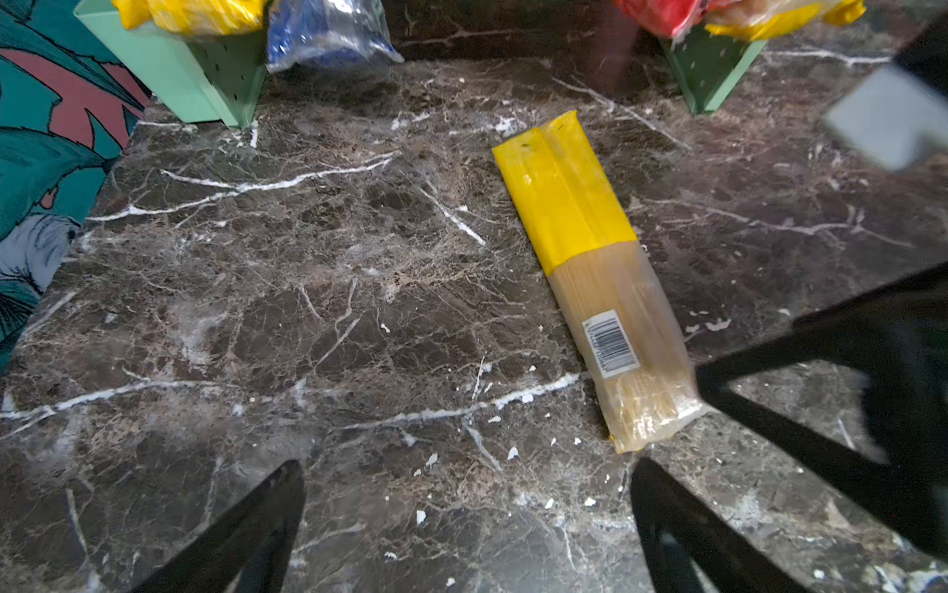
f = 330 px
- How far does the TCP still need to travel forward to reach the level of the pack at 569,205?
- About 21.6 centimeters.
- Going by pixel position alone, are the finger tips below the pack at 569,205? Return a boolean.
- True.
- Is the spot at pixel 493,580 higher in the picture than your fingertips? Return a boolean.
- False.
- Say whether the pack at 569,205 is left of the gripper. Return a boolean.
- false
